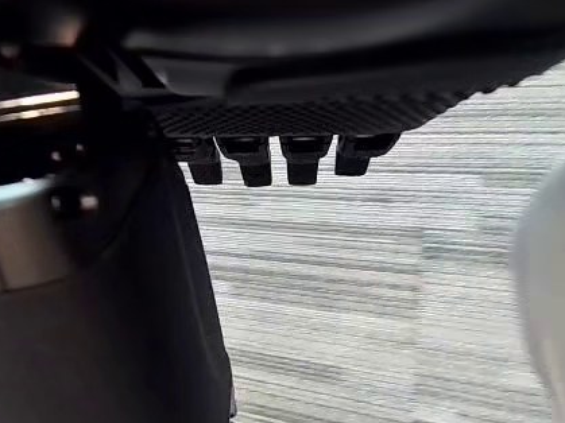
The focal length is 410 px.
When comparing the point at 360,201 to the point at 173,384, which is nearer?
the point at 173,384

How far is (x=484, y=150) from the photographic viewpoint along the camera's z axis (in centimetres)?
57.4

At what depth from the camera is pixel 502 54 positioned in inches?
2.23

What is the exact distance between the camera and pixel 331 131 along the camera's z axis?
83mm

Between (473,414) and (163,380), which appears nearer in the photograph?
(163,380)

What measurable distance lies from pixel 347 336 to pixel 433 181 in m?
0.25

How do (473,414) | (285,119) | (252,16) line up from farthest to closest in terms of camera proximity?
(473,414) > (285,119) > (252,16)

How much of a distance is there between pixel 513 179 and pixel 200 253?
57.8 centimetres

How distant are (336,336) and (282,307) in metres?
0.09

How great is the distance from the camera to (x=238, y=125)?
7.7 centimetres

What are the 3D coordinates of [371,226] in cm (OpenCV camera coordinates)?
(12.8, 2.4, 59.2)

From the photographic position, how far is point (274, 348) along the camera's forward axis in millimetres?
593

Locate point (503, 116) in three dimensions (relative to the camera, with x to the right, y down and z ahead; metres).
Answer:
(0.297, -0.127, 0.576)

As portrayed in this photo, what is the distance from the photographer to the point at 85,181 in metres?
0.05

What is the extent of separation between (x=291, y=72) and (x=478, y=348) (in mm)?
571

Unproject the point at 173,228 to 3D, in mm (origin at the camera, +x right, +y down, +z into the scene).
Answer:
(-17, 3, 63)

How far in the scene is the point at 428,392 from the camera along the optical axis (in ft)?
1.75

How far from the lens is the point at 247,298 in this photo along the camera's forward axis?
61.8 cm

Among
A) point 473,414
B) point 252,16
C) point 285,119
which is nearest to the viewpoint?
point 252,16

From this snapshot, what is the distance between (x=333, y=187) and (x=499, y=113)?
240mm

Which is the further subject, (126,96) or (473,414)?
(473,414)

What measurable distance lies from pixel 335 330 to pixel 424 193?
0.23 m

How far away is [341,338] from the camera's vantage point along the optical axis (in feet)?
1.88
